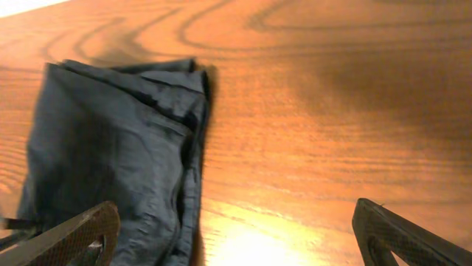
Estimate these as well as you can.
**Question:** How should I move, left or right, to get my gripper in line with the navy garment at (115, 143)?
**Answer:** left

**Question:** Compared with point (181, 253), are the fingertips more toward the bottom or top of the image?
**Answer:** top

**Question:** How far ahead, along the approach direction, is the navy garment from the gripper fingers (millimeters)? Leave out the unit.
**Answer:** 215

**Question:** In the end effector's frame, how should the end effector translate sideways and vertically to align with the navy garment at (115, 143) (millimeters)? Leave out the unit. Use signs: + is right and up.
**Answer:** (-162, -78)

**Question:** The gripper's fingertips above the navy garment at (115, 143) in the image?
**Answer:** no

